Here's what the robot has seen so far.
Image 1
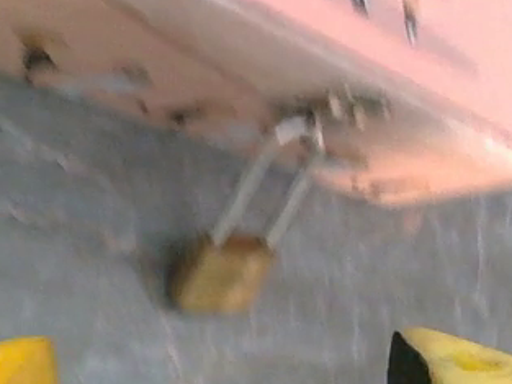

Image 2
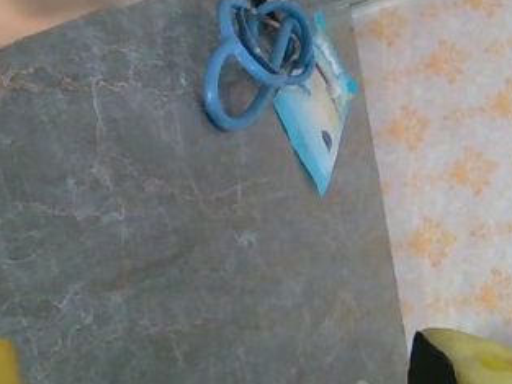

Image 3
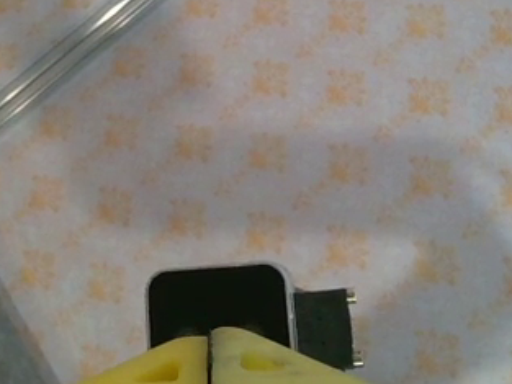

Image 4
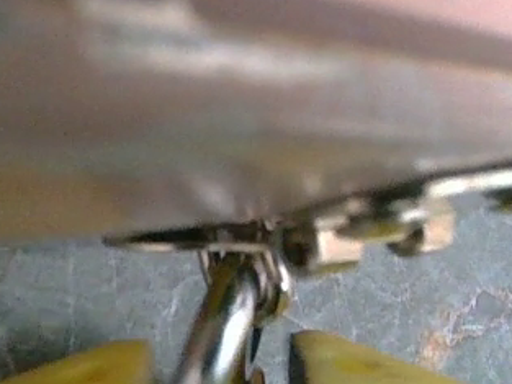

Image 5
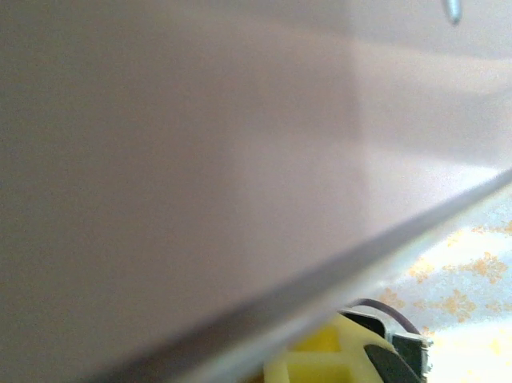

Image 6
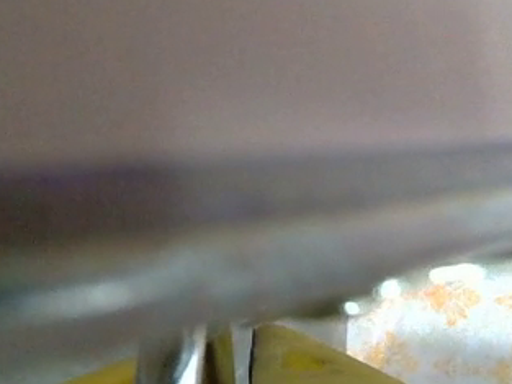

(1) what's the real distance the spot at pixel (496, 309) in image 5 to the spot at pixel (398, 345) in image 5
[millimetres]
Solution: 561
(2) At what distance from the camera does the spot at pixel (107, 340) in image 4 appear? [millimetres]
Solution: 105
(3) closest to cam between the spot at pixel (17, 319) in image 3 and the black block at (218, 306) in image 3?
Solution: black block at (218, 306) in image 3
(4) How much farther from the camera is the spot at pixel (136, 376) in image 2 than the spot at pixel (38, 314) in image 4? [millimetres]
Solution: 180
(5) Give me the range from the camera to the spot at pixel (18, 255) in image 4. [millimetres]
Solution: 96
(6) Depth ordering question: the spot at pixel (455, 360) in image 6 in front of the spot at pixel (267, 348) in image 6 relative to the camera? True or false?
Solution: false
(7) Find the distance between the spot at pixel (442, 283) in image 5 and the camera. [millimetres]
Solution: 618
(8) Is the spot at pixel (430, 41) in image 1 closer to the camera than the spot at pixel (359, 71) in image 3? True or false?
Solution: true
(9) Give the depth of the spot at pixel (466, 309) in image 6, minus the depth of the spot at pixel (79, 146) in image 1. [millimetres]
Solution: 490
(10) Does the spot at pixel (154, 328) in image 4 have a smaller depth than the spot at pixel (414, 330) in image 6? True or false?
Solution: true
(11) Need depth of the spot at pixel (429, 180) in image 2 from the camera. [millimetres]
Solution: 782
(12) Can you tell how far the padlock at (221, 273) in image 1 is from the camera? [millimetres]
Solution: 211
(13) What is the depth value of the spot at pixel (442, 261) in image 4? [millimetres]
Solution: 175
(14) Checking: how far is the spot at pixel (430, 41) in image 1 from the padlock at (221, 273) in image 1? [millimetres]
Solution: 98
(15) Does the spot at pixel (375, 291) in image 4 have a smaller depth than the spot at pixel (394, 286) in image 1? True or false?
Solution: true
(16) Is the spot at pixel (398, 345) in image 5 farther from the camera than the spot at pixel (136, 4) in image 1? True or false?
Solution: true
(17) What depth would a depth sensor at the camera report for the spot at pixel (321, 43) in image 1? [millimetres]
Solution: 161
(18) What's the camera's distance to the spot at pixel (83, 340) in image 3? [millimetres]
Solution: 764
